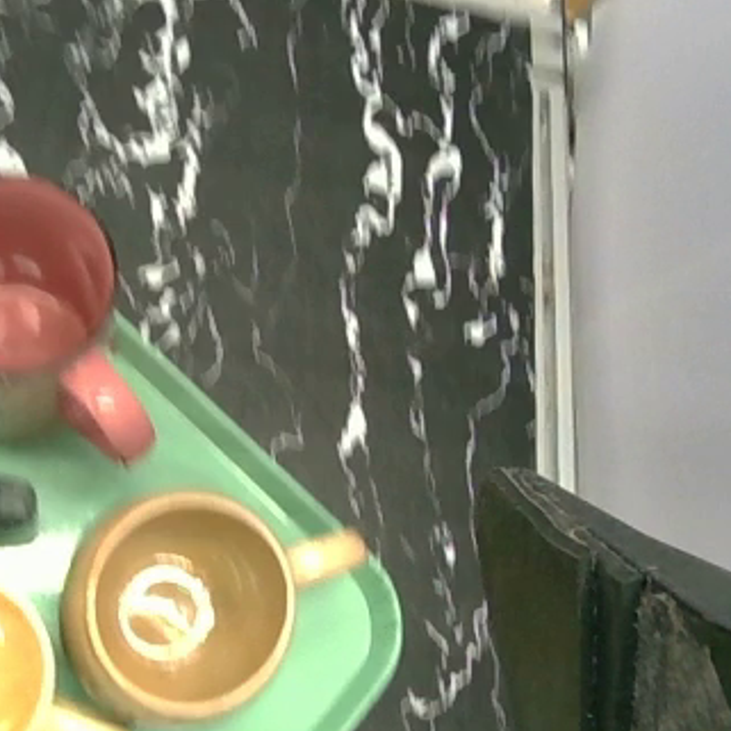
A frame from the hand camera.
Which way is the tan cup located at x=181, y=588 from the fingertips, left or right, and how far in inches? Estimate: 1.1 in left.
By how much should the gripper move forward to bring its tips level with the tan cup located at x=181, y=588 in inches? Roughly 4.5 in.
